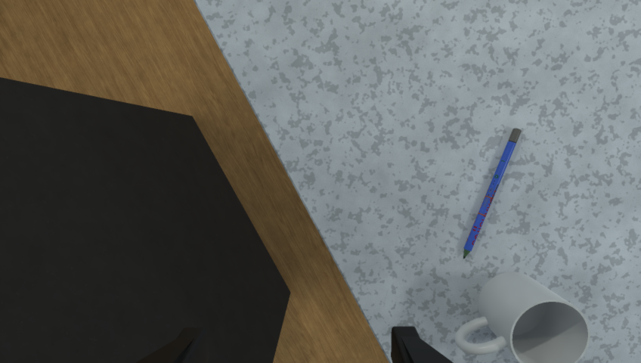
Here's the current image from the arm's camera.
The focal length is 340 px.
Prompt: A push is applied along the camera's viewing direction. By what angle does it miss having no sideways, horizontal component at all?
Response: 7°

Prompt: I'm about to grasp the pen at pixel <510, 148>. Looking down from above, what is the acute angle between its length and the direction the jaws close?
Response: 70°

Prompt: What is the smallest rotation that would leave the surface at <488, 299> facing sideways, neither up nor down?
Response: 0°

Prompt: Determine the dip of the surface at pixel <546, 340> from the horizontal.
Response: 90°

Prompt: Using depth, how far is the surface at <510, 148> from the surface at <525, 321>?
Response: 0.19 m

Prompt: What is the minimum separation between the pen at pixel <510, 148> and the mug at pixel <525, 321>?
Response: 0.04 m

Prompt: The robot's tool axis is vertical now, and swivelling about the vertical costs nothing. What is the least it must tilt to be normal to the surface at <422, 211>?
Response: 0°

